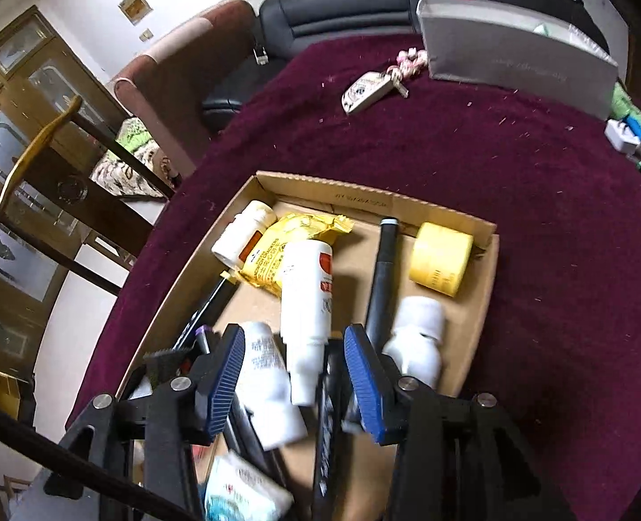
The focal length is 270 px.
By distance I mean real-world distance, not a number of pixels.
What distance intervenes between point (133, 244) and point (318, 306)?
774mm

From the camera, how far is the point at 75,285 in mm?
1730

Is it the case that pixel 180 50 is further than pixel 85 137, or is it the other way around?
pixel 85 137

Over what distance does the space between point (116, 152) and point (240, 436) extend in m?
0.825

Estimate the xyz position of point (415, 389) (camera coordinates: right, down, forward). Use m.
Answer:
(0.030, 0.039, 0.075)

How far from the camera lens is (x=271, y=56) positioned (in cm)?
113.3

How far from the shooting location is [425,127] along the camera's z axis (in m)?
0.251

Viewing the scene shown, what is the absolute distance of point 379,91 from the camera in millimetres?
284

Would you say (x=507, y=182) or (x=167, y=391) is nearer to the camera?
(x=167, y=391)

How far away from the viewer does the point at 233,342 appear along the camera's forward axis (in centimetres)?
9.8

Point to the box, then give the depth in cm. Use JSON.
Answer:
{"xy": [480, 309], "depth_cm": 12.8}

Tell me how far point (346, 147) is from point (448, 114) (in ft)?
0.416

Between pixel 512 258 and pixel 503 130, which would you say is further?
pixel 503 130

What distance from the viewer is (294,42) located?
1.060 meters

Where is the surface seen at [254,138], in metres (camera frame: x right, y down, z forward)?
(-0.080, -0.154, 0.315)

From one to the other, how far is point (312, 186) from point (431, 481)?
201mm

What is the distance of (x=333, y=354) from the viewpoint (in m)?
0.157

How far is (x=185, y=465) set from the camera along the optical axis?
4.3 centimetres
